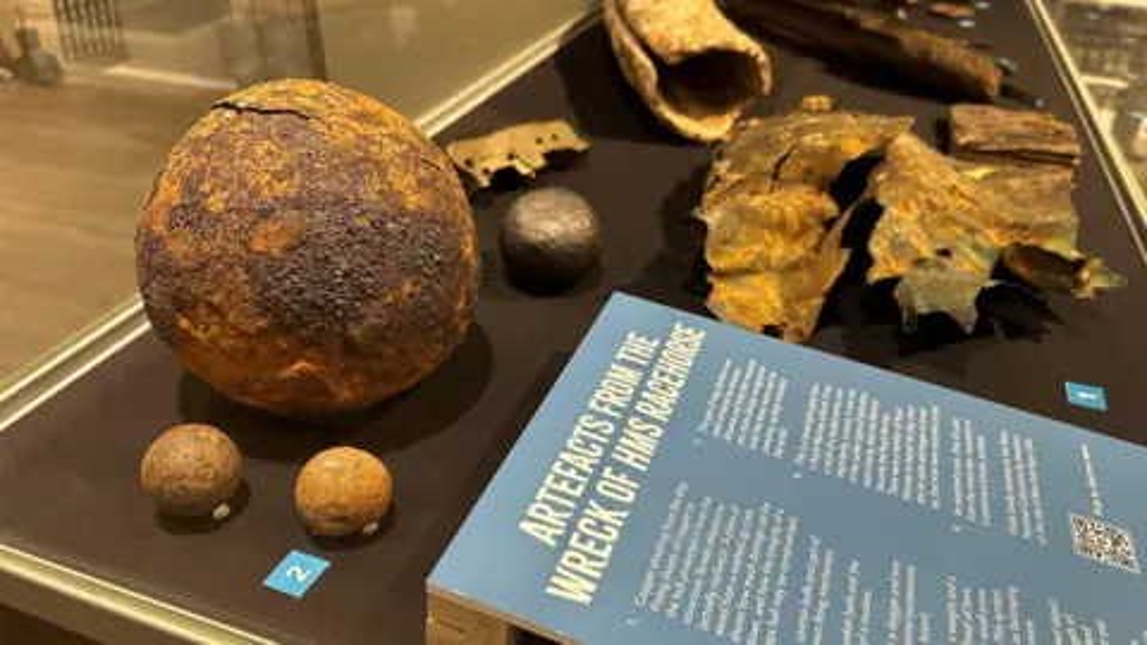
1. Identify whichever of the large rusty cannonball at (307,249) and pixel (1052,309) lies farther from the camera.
pixel (1052,309)
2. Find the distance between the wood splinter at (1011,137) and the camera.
roughly 99.3 cm
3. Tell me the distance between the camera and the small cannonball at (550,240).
roughly 82.6 cm
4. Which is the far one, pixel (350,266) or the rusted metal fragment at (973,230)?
the rusted metal fragment at (973,230)
